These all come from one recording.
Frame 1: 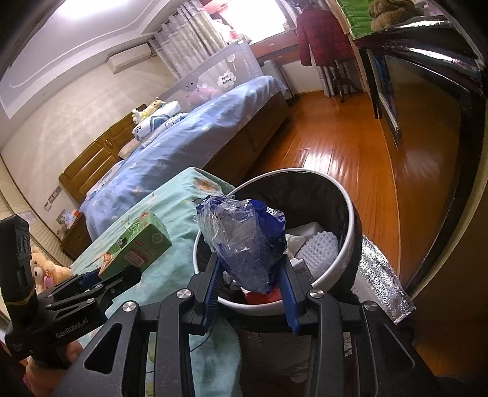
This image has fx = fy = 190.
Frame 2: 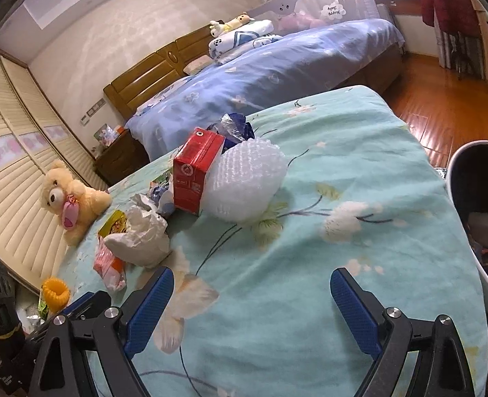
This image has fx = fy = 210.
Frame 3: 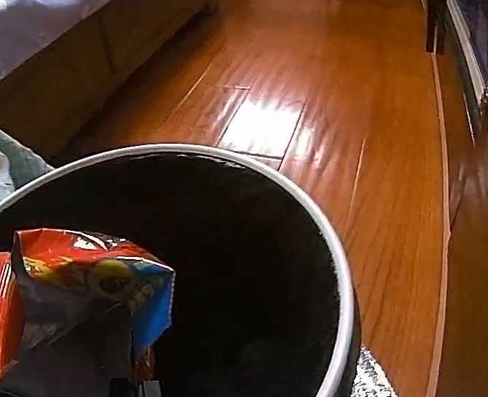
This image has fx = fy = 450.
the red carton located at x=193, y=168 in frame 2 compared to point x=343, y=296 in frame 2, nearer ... Point x=343, y=296 in frame 2.
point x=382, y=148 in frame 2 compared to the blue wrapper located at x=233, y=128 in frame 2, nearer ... Point x=382, y=148 in frame 2.
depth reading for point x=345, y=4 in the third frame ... 1730 millimeters.
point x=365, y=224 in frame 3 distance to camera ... 837 millimeters.
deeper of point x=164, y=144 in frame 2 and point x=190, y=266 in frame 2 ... Point x=164, y=144 in frame 2.
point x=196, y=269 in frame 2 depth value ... 181 millimeters.
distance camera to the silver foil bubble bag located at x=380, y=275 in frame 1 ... 316 millimeters.
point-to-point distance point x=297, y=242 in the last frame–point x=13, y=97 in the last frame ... 810 millimeters.
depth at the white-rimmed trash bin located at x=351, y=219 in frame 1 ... 160 millimeters.
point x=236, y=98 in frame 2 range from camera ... 530 millimeters.
